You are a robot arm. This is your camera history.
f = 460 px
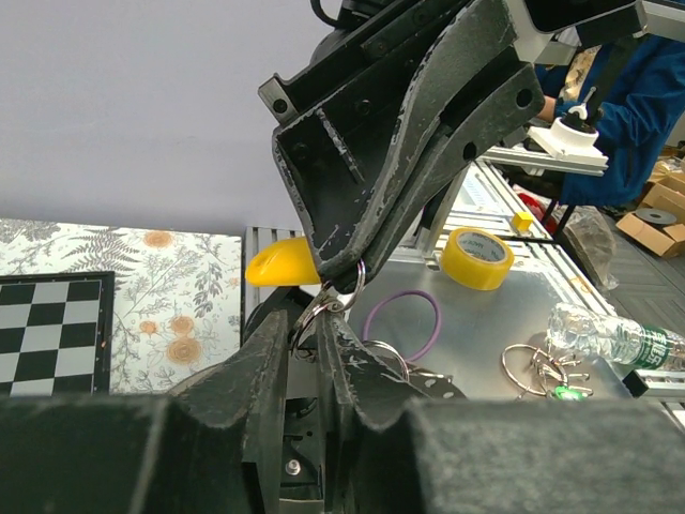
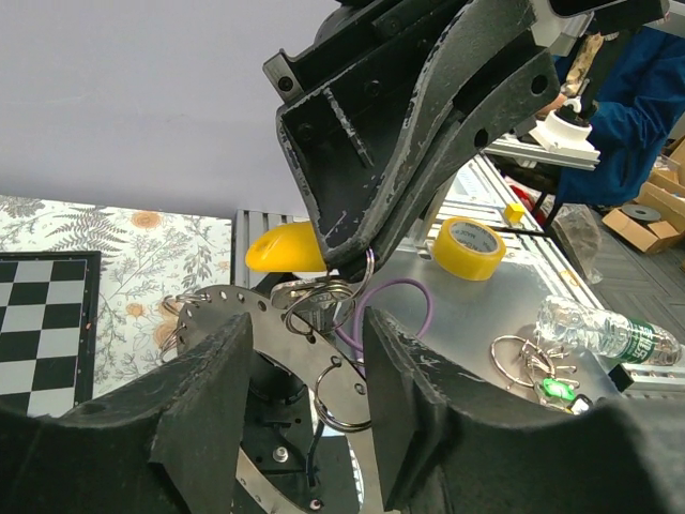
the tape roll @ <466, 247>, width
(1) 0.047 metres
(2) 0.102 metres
2
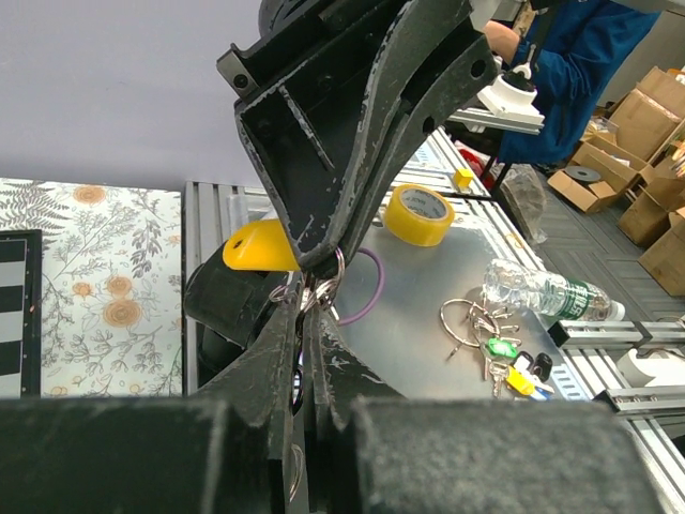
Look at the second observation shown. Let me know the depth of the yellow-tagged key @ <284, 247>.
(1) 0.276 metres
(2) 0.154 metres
2
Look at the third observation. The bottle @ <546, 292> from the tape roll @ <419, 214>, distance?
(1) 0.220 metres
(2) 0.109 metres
1
